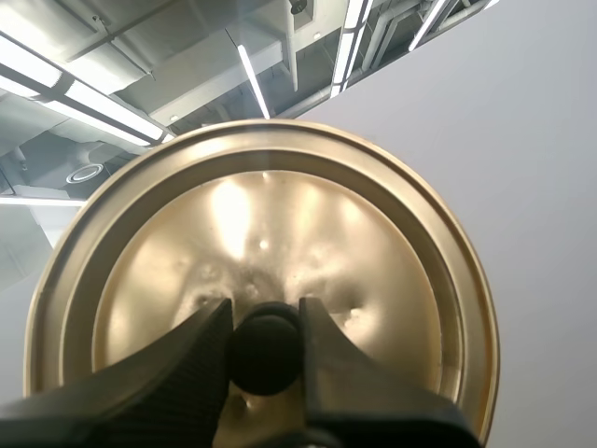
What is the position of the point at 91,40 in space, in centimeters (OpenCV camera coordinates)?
(-152.6, -130.8, 256.9)

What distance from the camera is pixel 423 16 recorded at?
3161mm

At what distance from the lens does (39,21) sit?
2.299 metres

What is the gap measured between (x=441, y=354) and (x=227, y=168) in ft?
0.369

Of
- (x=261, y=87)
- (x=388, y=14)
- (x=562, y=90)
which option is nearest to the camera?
(x=562, y=90)

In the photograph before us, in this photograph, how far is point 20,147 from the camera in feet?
10.020

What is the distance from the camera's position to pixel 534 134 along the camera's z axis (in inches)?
15.43

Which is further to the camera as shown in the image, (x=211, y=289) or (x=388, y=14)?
(x=388, y=14)

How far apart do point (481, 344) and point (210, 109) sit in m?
4.176

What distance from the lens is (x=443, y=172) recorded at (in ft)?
1.283

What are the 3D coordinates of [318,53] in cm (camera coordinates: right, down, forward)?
(14.9, -188.4, 401.4)

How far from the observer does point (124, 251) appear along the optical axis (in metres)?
0.140

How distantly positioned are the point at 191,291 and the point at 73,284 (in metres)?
0.042

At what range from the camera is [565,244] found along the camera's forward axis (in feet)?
1.290

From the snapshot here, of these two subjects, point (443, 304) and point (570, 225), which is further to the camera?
point (570, 225)

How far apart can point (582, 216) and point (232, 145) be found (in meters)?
0.416

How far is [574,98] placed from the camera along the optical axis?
392mm

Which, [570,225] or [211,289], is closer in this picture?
[211,289]

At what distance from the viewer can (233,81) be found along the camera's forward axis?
3684mm

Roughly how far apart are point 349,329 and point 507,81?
378 mm

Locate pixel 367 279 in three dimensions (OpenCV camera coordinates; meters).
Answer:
(0.025, 0.023, 0.146)

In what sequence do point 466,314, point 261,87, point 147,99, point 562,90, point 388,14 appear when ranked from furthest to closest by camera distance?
point 261,87 → point 147,99 → point 388,14 → point 562,90 → point 466,314

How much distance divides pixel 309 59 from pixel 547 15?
156.15 inches
